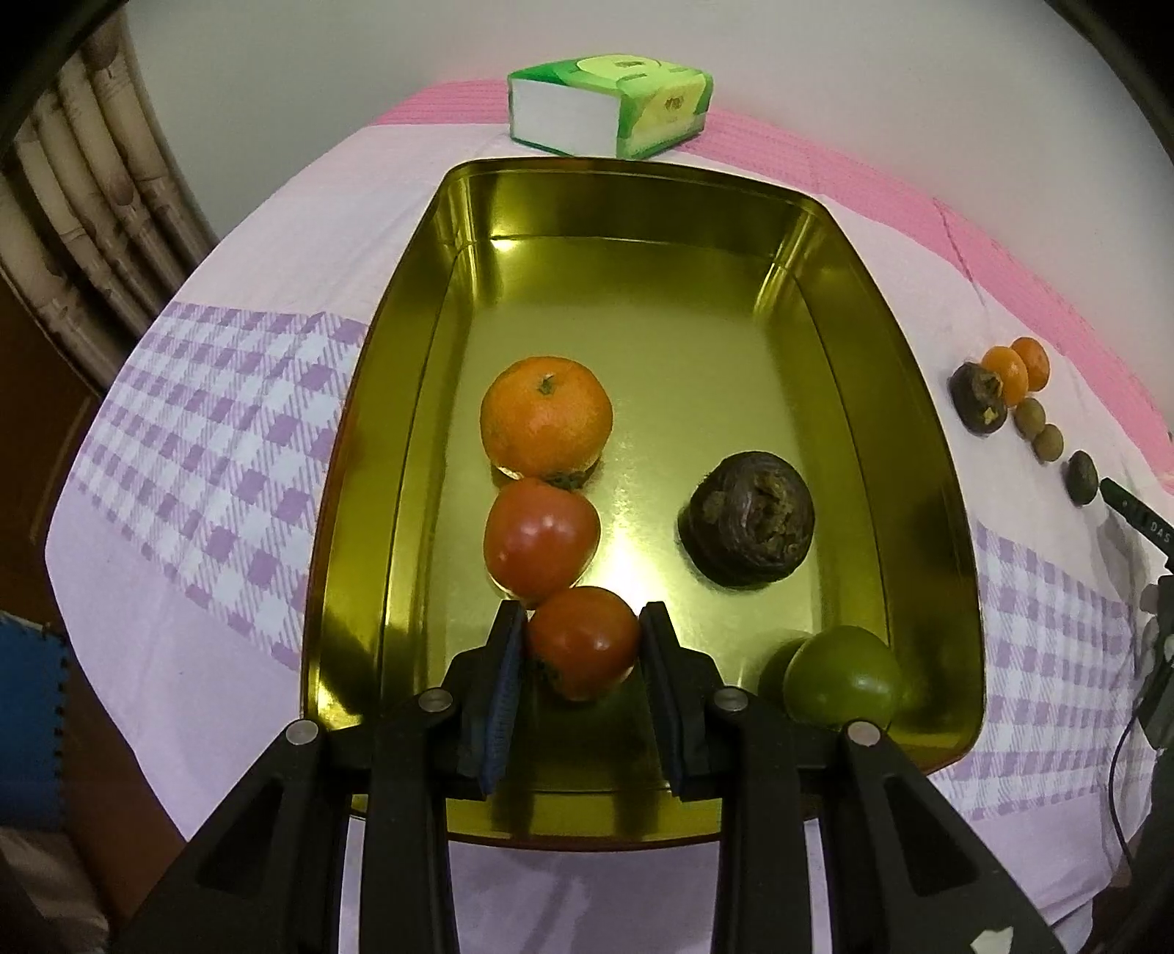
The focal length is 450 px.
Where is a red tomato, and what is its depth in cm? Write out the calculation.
Pixel: (588, 650)
Opposite edges: (544, 669), (629, 607)
Apparent span = sqrt((629 - 544)^2 + (669 - 607)^2) = 105 px
True span: about 2.6 cm
Depth = focal length * true span / apparent span = 450 * 2.6 / 105 = 11.1 cm
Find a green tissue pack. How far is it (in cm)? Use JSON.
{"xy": [610, 114], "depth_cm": 20.1}
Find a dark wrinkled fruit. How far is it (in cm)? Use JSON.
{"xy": [749, 518], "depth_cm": 12.5}
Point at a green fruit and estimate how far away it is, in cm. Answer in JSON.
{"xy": [844, 676], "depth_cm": 10.0}
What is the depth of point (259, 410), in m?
0.156
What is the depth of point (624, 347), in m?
0.173
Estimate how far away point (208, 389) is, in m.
0.162
